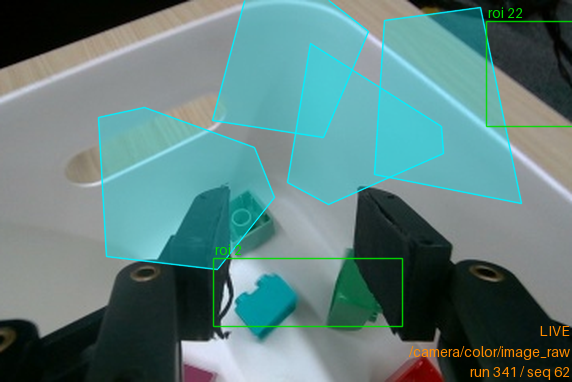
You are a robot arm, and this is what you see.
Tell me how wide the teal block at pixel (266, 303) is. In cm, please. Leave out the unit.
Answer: 3.2
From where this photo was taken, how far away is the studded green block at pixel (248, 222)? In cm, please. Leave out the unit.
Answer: 22.6
